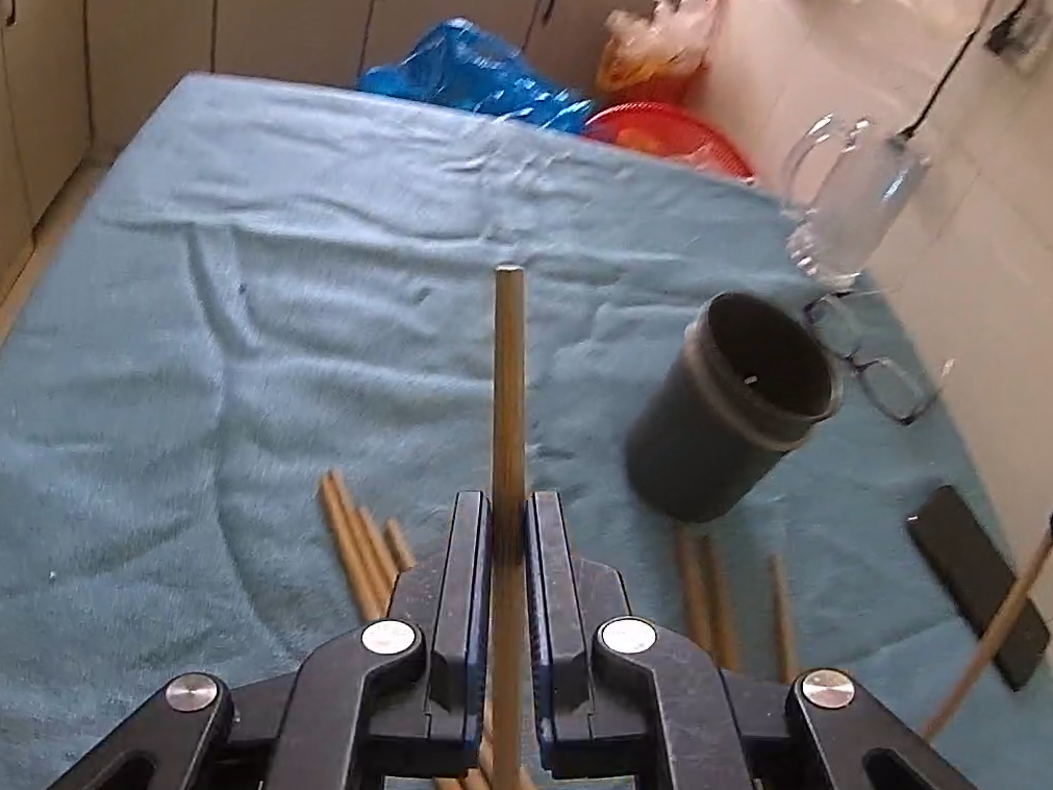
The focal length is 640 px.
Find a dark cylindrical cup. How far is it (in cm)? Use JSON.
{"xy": [707, 442], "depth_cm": 28.9}
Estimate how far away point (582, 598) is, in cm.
8.8
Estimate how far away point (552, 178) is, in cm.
53.3
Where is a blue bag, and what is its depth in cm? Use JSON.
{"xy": [458, 66], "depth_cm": 87.3}
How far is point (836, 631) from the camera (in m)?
0.302
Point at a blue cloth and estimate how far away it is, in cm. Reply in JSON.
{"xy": [267, 301], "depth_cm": 35.1}
